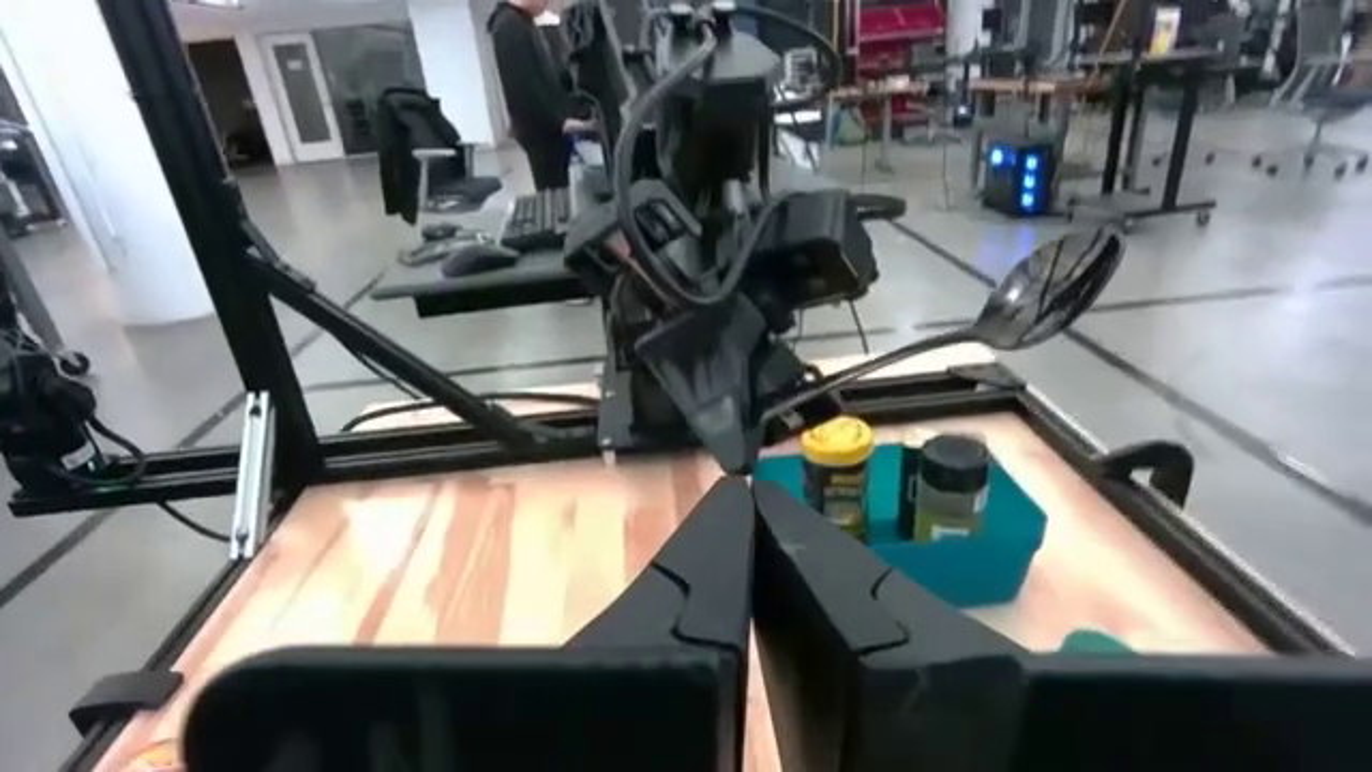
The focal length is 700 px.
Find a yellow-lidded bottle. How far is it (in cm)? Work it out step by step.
Location: (841, 440)
Edge pixels: (805, 471), (867, 478)
Size in pixels = sqrt((867 - 805)^2 + (478 - 471)^2) = 62 px
Actual size ≈ 4.3 cm
Distance = focal length * actual size / size in pixels = 700 * 4.3 / 62 = 48.5 cm
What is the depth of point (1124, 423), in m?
2.297
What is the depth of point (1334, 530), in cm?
175.5
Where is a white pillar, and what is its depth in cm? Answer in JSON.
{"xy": [46, 61], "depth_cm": 288.9}
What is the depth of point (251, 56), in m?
4.545
